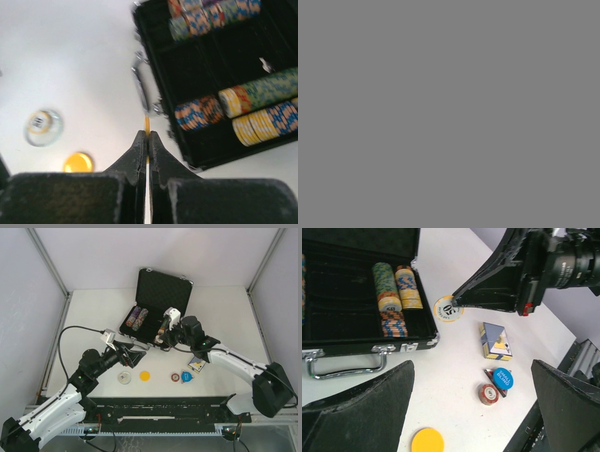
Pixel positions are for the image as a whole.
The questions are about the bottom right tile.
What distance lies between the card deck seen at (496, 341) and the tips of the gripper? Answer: About 32.8 cm from the card deck seen at (496, 341).
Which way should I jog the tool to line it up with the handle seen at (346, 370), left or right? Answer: It's left for the handle seen at (346, 370).
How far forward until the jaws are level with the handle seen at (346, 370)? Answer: 7.5 cm from the fingertips.
